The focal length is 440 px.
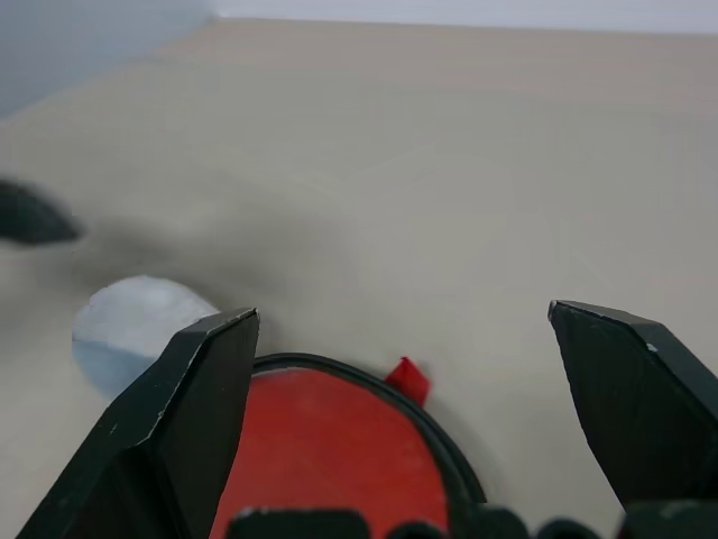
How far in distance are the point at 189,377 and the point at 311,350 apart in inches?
7.83

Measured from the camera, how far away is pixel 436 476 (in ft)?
0.644

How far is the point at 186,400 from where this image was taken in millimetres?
66

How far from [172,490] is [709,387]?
78 mm

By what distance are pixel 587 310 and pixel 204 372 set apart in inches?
2.91

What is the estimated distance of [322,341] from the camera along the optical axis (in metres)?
0.268

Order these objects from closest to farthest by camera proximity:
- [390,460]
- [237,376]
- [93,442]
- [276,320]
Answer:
1. [93,442]
2. [237,376]
3. [390,460]
4. [276,320]

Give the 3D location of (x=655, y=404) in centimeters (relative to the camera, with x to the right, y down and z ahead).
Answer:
(4.7, 2.1, 6.8)

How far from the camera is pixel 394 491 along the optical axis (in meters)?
0.196

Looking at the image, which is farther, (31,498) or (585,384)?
(31,498)

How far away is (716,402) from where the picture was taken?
0.198 ft

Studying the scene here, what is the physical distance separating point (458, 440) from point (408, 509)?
0.141 feet

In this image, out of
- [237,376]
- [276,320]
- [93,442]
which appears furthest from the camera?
[276,320]

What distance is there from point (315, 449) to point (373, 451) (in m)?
0.028

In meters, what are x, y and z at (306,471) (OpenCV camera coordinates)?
(-0.022, 0.095, 0.209)

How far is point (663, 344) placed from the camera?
0.072 meters

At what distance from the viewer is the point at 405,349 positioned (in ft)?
0.838

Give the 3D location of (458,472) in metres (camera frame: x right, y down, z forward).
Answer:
(0.047, 0.090, 0.196)

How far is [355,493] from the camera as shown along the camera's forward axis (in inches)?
7.80

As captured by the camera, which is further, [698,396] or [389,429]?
[389,429]

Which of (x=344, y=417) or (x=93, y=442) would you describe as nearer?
(x=93, y=442)

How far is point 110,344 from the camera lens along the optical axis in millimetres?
239
